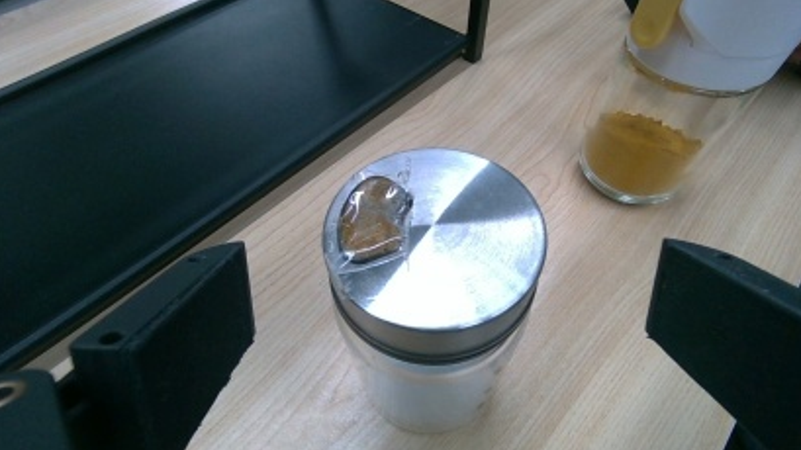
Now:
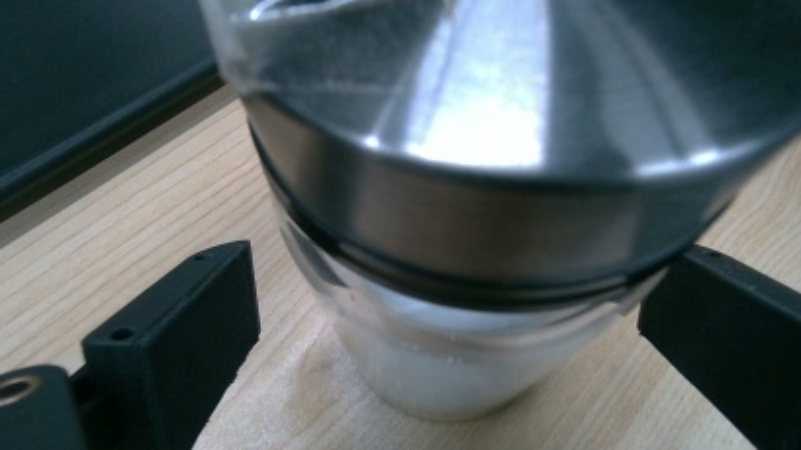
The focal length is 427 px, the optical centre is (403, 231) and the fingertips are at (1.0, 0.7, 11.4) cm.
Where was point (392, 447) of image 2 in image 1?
out of view
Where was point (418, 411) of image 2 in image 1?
[410, 426]
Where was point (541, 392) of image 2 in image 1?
[492, 414]
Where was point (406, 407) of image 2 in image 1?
[402, 424]
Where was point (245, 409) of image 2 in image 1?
[296, 429]
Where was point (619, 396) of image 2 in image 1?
[545, 416]
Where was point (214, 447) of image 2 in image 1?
out of view
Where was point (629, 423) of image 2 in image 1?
[550, 434]
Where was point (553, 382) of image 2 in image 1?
[500, 408]
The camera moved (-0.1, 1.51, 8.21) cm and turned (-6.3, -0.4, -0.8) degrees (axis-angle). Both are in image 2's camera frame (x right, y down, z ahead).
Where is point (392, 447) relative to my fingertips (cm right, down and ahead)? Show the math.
Match in image 1: out of view, so can't triangulate
Depth by eye ≈ 13.7 cm
Right of the camera = (x - centre x) · depth / focal length = (392 - 403) · 13.7 / 427 = -0.4 cm
Down from the camera = (y - centre y) · depth / focal length = (447 - 231) · 13.7 / 427 = 6.9 cm
Offset = (right, down, depth) - fingertips = (-0.4, 6.9, 13.7) - (1.0, 0.7, 11.4) = (-1.4, 6.2, 2.3) cm
Is that point where the fingertips would close? no
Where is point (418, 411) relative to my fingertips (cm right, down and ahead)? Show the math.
Match in image 1: (410, 426)
Lens distortion: small
Without the rotation = (410, 426) rotated by (6.3, 0.4, 0.8) degrees = (410, 372)
Parallax in y = 372 - 411 = -39 px
Pixels from centre = 372 - 231 = 141 px
Depth = (focal length · move down - pixels from centre · move ahead) / parallax = (427 · 1.51 - 141 · 8.21) / (-39) = (644.77 - 1157.61) / (-39) = -512.84 / (-39) = 13.1 cm
Right of the camera = (x - centre x) · depth / focal length = (418 - 403) · 13.1 / 427 = 0.5 cm
Down from the camera = (y - centre y) · depth / focal length = (411 - 231) · 13.1 / 427 = 5.5 cm
Offset = (right, down, depth) - fingertips = (0.5, 5.5, 13.1) - (1.0, 0.7, 11.4) = (-0.5, 4.8, 1.7) cm
Is that point where the fingertips would close? no
